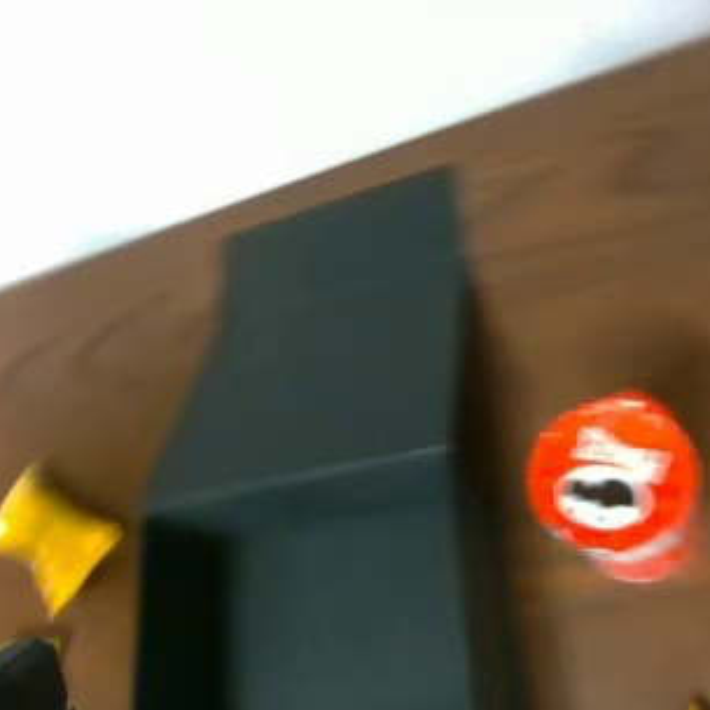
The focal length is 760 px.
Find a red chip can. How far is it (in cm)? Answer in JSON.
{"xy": [610, 475], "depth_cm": 33.5}
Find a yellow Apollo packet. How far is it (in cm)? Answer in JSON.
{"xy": [45, 533], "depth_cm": 52.8}
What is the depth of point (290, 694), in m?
0.459
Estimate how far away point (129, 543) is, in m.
0.541
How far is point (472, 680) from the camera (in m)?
0.346
